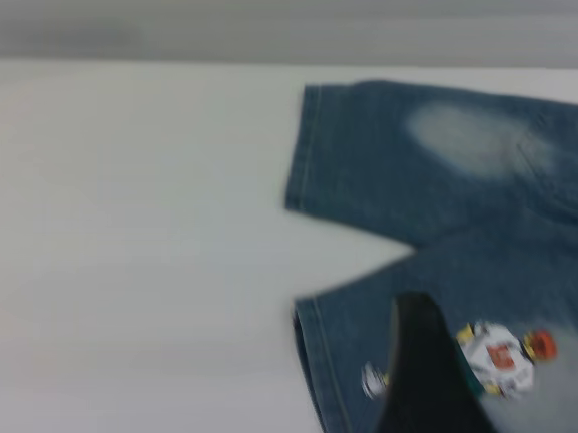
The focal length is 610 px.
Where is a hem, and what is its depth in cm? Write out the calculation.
Position in the image: (308, 328)
Edges: (304, 372), (332, 364)
Span in the image = √((332 - 304)² + (372 - 364)²) = 29 px
Actual span ≈ 2.4 cm
Distance from the camera = focal length · actual span / span in the image = 610 · 2.4 / 29 = 50.5 cm
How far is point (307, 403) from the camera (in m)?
0.50
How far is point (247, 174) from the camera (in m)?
0.64
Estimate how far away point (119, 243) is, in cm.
58.0
